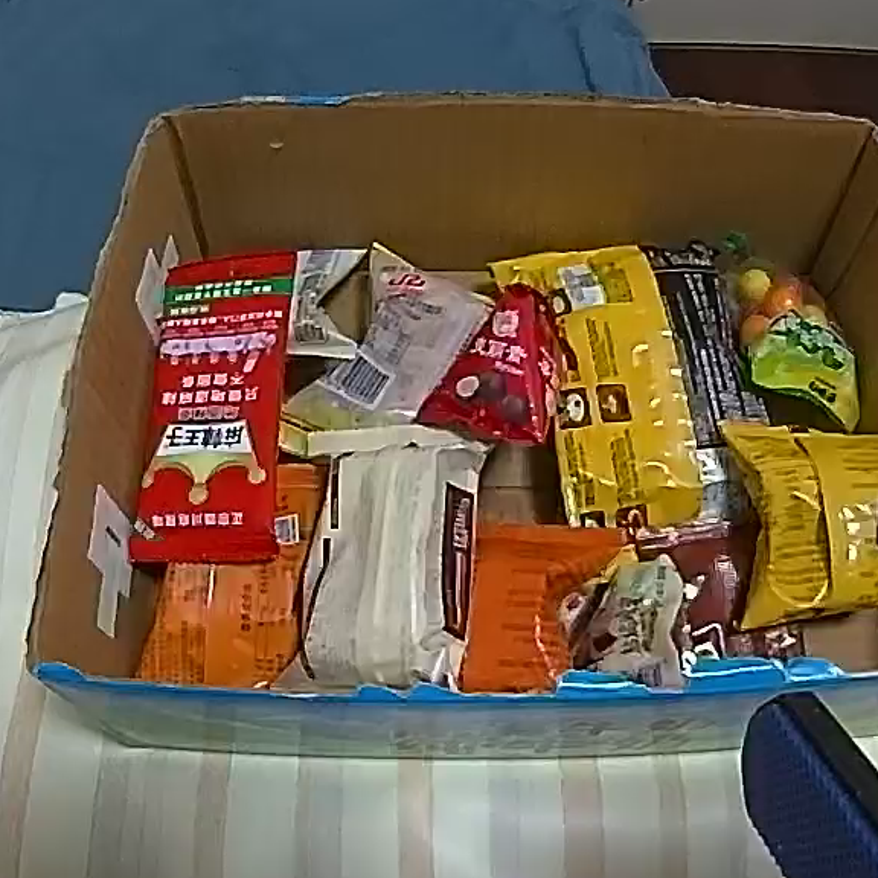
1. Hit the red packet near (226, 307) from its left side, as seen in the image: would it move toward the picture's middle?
yes
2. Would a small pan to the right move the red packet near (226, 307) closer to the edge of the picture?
yes
